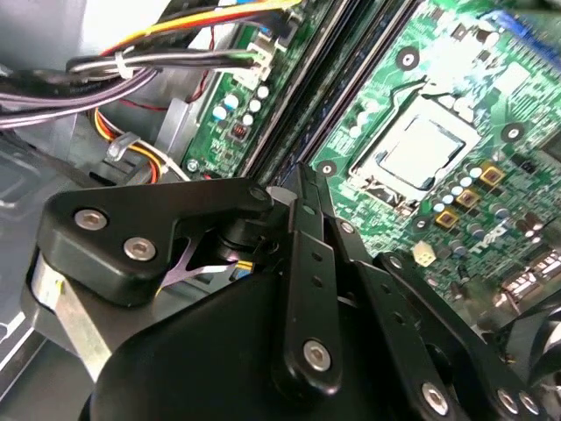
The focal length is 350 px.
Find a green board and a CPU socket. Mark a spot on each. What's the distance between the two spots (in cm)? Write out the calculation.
Green board: at (524, 96), depth ~ 18.3 cm
CPU socket: at (408, 158), depth ~ 20.3 cm
Offset in the image plane ~ 6.3 cm
Depth offset = 20.3 - 18.3 = 2.0 cm
Distance = sqrt(offset in the image plane**2 + depth offset**2) = sqrt(6.3**2 + 2.0**2) = 6.6 cm
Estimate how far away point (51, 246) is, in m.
0.070
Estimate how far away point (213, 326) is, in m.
0.068
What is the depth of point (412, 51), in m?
0.176
